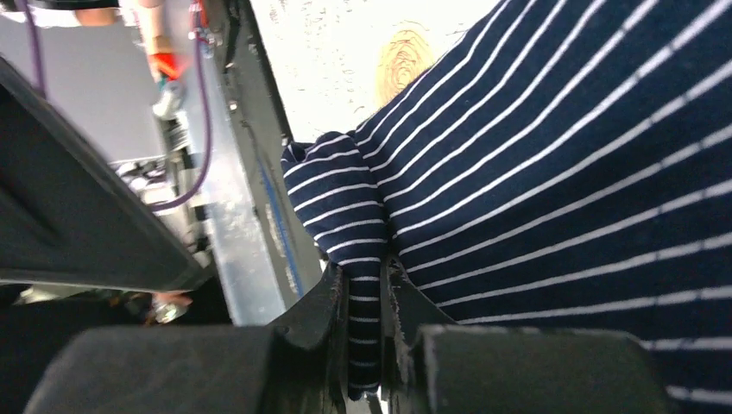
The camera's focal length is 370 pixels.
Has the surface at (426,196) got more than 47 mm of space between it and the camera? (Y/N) Y.
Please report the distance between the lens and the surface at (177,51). 564 mm.
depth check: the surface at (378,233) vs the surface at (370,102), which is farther The surface at (370,102).
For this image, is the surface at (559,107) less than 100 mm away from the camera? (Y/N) Y.
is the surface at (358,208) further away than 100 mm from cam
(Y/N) Y.
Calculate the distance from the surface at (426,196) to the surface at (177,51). 595 mm.
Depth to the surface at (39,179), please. 109 mm.
